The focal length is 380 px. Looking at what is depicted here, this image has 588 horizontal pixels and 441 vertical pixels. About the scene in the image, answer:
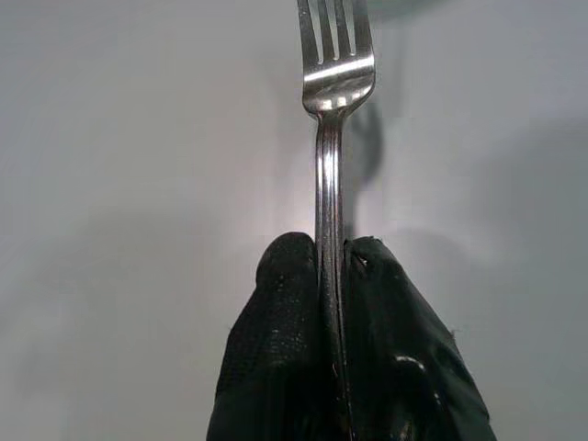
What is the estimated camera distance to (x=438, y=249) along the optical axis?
11.6 cm

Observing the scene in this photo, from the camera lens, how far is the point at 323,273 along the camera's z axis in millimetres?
87

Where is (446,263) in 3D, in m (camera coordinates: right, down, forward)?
(0.046, 0.013, 0.113)

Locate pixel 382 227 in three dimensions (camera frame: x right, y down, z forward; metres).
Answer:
(0.029, 0.002, 0.123)

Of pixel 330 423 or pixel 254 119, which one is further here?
pixel 254 119

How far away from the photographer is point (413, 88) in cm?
14.2

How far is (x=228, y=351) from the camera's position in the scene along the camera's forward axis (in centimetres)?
6.7

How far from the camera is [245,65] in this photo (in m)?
0.174

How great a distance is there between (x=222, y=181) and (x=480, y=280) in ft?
0.323

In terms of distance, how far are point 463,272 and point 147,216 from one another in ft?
0.397

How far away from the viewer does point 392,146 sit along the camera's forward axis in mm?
134

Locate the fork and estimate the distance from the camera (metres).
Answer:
[334, 83], 0.110 metres

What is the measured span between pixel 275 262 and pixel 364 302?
0.071ft

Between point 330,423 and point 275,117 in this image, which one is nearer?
point 330,423

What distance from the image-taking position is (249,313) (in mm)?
70

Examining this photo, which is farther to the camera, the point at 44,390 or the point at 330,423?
the point at 44,390

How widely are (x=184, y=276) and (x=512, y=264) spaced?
0.359 feet

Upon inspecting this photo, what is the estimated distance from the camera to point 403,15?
160 mm
